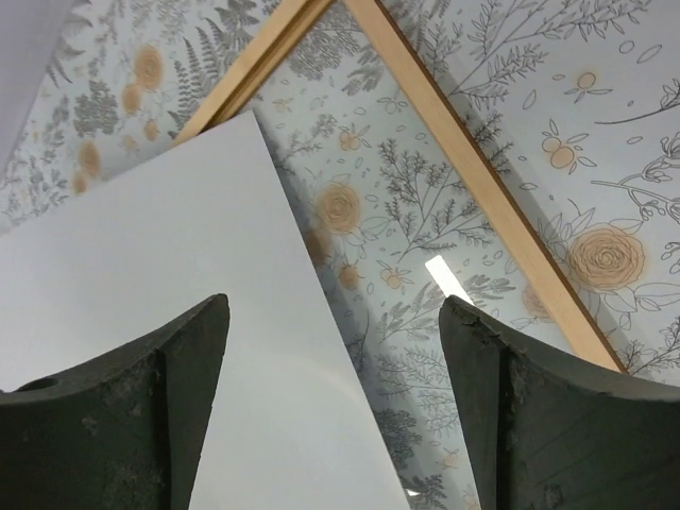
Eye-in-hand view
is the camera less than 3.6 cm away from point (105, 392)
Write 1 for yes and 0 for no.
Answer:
0
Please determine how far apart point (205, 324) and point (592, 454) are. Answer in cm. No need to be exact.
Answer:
roughly 10 cm
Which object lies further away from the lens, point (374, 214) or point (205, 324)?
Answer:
point (374, 214)
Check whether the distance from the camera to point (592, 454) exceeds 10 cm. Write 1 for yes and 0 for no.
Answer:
0
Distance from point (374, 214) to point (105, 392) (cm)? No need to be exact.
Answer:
roughly 25 cm
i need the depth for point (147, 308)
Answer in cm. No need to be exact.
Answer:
roughly 36 cm
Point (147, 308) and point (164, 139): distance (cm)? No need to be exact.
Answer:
roughly 16 cm
